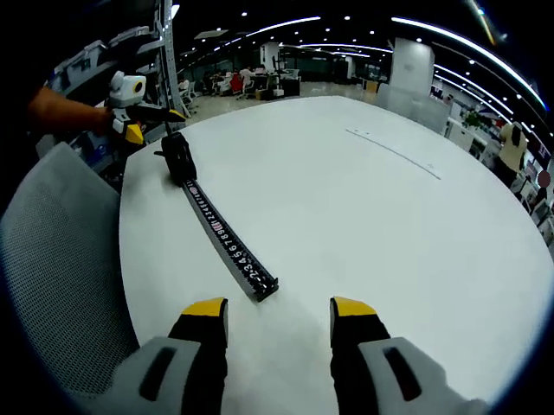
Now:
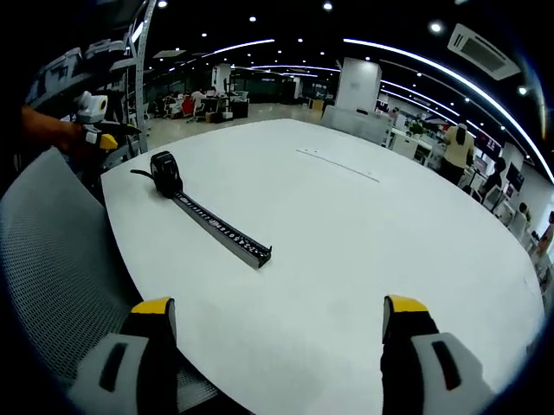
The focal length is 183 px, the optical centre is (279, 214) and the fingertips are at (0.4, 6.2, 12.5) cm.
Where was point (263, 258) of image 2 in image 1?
[265, 288]
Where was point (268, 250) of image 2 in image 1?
[274, 277]
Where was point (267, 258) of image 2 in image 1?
[272, 290]
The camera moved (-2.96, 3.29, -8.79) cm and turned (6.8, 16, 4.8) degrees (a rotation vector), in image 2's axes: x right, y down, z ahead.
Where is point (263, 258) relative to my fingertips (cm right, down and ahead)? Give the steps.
Match in image 1: (265, 288)
Lens distortion: small
Corrected for the turn = (265, 288) rotated by (-6.8, -16, -4.8) degrees = (217, 324)
Disparity in y = 324 - 258 = 66 px
Pixels from centre = 324 - 214 = 110 px
Depth = (focal length * move down - pixels from centre * move ahead) / disparity = (183 * 3.29 - 110 * (-8.79)) / 66 = (602.07 - (-966.9)) / 66 = 1568.97 / 66 = 23.8 cm
Right of the camera: about -2.1 cm
Down from the camera: about 5.9 cm
Offset = (right, down, depth) - fingertips = (-2.1, 5.9, 23.8) - (0.4, 6.2, 12.5) = (-2.5, -0.3, 11.3) cm
Between the fingers? no
